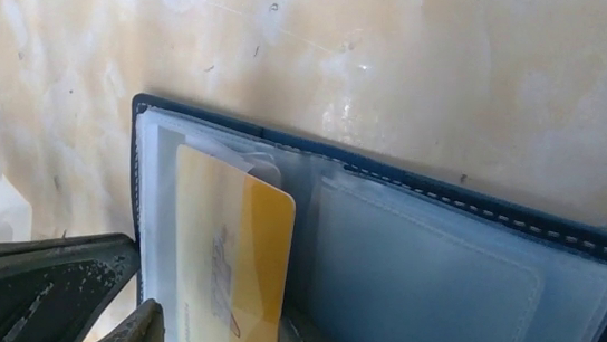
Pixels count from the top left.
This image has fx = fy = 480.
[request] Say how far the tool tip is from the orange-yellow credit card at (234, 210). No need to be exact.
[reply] Around 0.03 m
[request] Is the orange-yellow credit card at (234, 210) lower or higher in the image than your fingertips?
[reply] Higher
